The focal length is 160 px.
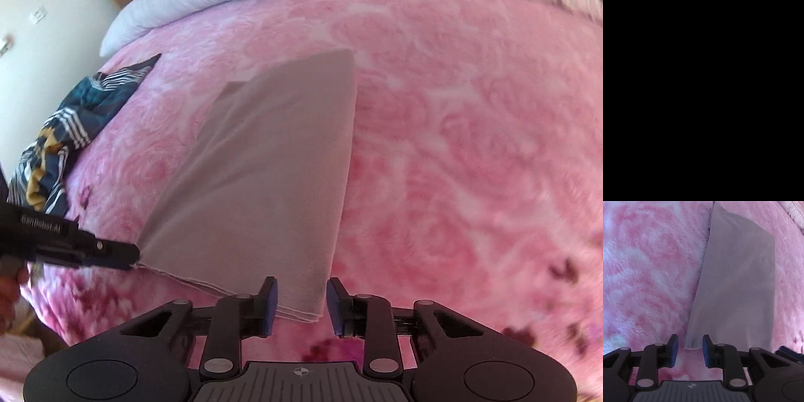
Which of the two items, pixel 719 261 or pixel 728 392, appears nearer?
pixel 728 392

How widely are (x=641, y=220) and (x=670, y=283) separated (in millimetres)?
99

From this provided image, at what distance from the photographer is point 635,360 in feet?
0.289

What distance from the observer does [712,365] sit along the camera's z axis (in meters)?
0.101

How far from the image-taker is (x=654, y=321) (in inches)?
6.92

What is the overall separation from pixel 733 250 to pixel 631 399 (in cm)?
27.7

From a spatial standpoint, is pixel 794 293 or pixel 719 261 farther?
pixel 794 293

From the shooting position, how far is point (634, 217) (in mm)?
178

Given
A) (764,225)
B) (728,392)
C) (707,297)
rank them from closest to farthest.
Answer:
(728,392) < (707,297) < (764,225)

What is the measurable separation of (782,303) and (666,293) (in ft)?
1.050

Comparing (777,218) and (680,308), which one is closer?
(680,308)

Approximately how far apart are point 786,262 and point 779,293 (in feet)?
0.515

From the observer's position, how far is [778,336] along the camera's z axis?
0.335 m

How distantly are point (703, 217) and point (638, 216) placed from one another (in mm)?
124

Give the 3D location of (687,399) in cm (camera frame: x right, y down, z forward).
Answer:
(-0.5, 3.8, 5.1)

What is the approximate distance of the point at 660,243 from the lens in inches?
7.72

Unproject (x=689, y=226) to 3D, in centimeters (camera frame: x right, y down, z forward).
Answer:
(-2.1, -12.2, 23.2)

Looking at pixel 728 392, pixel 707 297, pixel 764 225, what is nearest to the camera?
pixel 728 392

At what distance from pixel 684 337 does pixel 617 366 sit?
0.132 m

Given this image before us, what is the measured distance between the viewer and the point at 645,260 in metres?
0.180

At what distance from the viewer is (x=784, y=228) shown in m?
0.546

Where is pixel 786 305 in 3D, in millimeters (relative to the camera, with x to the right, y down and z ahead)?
(230, 12, 391)

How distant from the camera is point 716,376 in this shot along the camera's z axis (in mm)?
214
